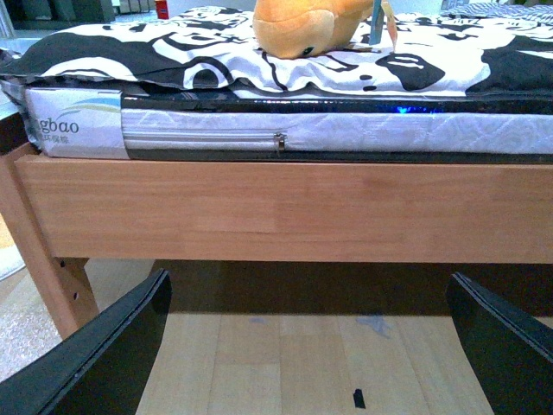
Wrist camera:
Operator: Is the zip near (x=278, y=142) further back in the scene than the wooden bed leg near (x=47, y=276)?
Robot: nope
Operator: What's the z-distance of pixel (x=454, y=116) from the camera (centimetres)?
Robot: The depth is 41.0 centimetres.
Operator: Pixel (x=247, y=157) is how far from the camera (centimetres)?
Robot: I'd estimate 44.7 centimetres.
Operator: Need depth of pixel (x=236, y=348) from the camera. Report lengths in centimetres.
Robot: Pixel (x=236, y=348) sits about 70.8 centimetres away.
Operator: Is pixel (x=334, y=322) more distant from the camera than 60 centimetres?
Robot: yep
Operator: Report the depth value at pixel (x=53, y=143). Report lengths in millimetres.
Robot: The camera is 441 millimetres from pixel (x=53, y=143).
